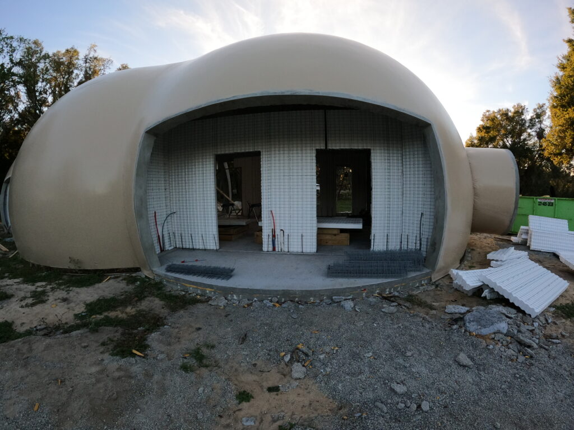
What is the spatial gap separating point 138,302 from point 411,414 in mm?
4336

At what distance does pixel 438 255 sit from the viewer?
5.17 metres

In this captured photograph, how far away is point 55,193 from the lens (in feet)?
19.0

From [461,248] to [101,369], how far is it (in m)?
6.20

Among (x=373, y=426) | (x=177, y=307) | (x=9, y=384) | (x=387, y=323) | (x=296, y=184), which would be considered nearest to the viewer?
(x=373, y=426)

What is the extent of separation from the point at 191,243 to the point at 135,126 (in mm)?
3123

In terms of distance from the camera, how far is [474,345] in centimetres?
335

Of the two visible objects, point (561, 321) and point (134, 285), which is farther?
point (134, 285)

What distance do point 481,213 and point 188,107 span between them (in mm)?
6340

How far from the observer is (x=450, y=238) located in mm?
5203

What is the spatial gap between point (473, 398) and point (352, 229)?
743cm

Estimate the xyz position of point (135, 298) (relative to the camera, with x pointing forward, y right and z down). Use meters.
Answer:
(4.86, -2.66, 1.47)

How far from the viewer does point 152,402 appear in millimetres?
2564

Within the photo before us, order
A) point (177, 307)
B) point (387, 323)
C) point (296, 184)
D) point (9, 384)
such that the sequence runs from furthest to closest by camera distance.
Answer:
point (296, 184) > point (177, 307) > point (387, 323) > point (9, 384)

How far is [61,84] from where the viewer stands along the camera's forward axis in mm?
19828

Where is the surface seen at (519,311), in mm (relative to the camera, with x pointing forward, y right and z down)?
(4082, 3433, 1417)

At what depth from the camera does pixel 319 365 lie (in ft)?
10.0

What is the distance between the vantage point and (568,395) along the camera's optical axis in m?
2.58

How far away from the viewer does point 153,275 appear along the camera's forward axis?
5.62m

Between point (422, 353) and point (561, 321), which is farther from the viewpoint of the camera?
point (561, 321)

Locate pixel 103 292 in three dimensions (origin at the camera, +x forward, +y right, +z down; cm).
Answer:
(516, -341, 145)

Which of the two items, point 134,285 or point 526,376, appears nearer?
point 526,376

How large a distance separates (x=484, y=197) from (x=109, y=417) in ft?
23.1
